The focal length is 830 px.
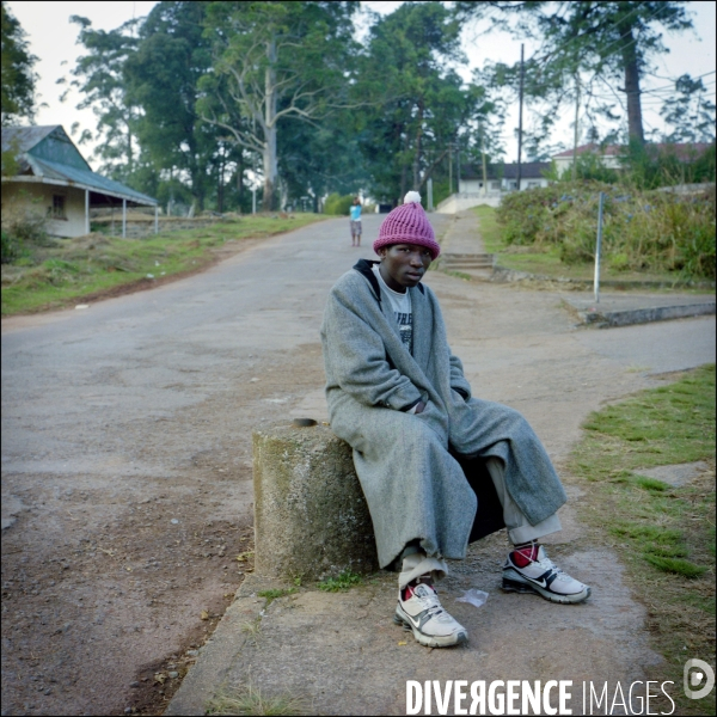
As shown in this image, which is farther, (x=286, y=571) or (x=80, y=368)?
(x=80, y=368)

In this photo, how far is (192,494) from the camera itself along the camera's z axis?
5.08m

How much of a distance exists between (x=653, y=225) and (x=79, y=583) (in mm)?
14079

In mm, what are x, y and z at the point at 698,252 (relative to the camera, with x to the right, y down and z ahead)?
(6230, -1938, 15203)

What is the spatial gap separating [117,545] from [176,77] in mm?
45239

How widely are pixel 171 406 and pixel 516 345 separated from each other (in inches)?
194

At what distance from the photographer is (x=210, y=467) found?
220 inches

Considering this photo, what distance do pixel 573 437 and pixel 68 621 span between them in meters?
3.57

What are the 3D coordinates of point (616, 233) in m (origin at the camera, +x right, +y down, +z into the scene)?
(5.10, -2.47, 16.42)

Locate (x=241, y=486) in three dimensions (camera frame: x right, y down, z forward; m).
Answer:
(-0.73, 0.81, 5.22)

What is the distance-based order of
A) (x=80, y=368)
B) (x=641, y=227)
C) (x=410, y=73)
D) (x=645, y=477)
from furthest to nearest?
(x=410, y=73)
(x=641, y=227)
(x=80, y=368)
(x=645, y=477)

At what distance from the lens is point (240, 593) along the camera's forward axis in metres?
3.41

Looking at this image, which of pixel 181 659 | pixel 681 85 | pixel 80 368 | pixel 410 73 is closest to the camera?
pixel 181 659

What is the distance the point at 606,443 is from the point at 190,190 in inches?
1999

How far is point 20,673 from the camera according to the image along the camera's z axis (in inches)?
124

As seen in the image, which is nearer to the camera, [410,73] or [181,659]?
[181,659]

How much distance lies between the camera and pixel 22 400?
7.70m

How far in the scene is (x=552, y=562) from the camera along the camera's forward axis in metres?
3.45

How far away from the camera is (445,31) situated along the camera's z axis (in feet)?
96.8

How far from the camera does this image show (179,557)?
422 centimetres

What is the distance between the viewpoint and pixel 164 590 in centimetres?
386

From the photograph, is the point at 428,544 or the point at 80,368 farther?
the point at 80,368

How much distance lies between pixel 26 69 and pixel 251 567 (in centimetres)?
2175
